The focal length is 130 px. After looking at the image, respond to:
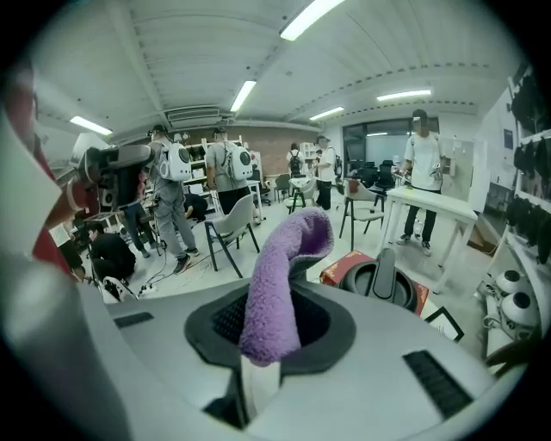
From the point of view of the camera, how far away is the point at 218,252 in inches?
66.32

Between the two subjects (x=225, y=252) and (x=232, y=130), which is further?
(x=232, y=130)

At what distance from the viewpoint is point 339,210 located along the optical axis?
271.8 cm

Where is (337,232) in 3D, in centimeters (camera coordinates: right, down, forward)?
(96.9, 27.0, 187.3)

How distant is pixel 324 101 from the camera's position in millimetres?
2691

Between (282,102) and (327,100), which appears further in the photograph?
(282,102)

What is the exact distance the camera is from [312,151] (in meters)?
4.88

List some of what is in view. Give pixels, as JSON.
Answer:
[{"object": "cloth", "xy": [276, 267]}]

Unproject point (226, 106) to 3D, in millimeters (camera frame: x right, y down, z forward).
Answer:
(-1298, -2948, 2773)

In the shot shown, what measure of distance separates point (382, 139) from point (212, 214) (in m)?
5.94

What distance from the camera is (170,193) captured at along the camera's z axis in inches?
46.34

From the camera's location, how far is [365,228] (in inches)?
66.86

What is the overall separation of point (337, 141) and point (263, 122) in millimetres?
3167

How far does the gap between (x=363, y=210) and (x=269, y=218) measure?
177.2cm

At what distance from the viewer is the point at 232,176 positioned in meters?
1.61

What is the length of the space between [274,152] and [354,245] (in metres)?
4.20

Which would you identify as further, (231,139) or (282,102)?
(231,139)

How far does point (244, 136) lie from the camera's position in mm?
3877
